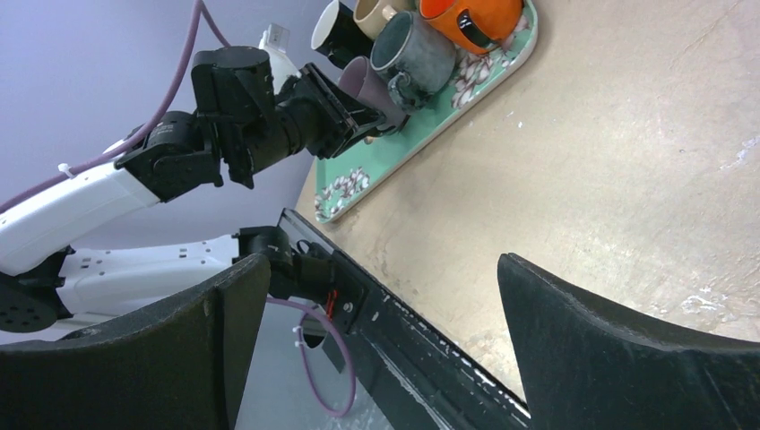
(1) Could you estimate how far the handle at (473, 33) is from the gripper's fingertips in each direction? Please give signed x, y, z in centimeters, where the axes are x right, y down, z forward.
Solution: (8.9, -20.6, 24.4)
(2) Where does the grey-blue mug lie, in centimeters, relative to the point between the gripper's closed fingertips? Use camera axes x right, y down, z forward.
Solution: (3.1, -20.7, 30.6)
